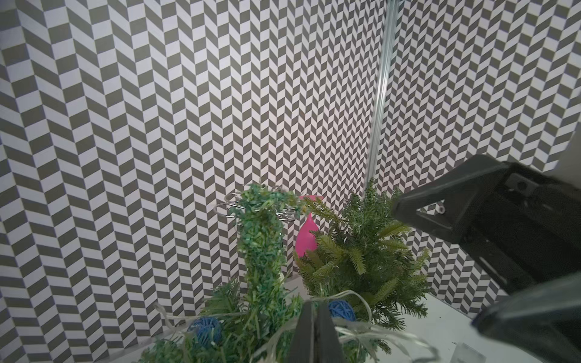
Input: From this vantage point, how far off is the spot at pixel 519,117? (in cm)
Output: 52.8 cm
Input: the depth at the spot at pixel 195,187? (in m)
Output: 0.492 m
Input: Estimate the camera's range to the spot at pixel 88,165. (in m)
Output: 0.374 m
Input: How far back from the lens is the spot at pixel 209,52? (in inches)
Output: 17.5 in
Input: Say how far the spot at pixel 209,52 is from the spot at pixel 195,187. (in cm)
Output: 28.7 cm
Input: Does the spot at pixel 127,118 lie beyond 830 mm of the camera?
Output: no
